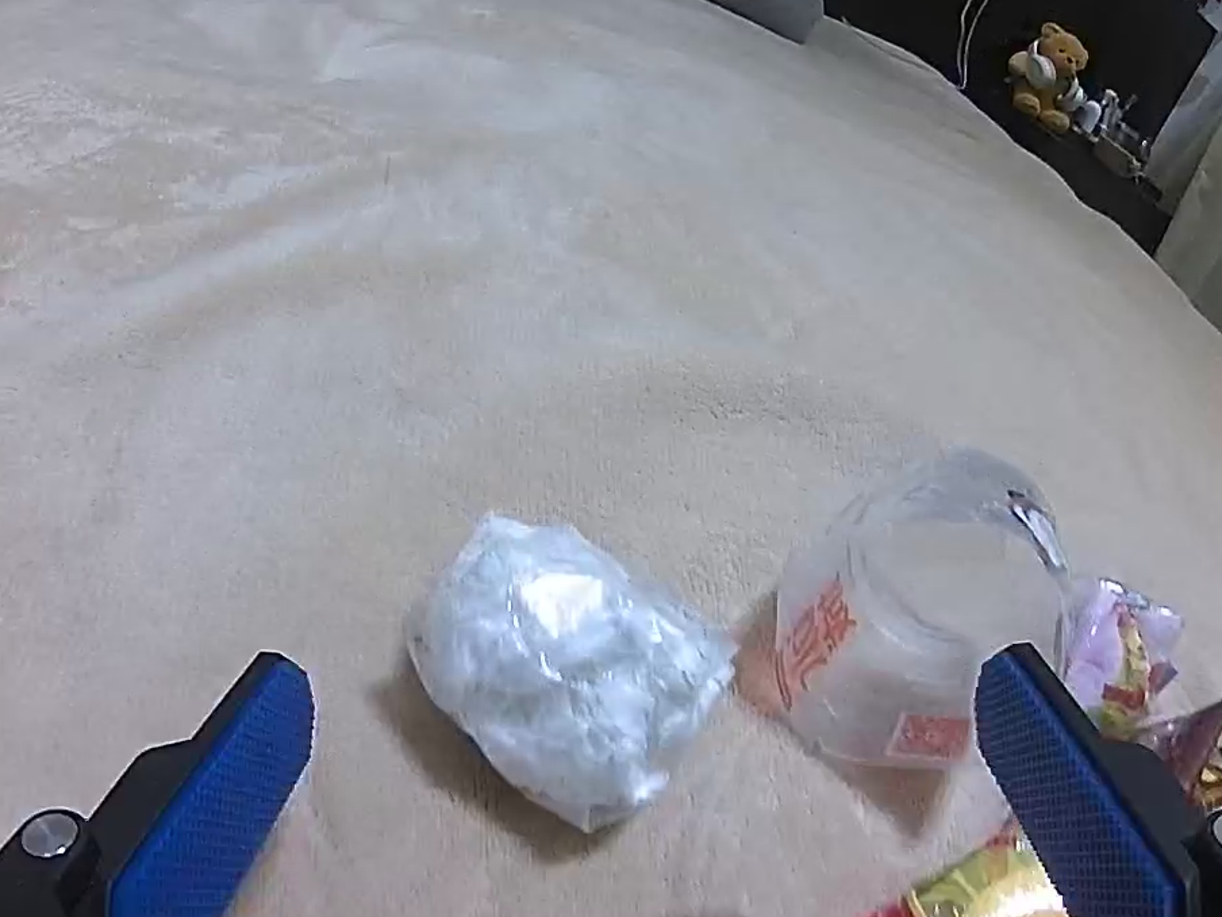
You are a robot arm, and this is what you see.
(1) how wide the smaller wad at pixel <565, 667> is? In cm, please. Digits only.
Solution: 5.6
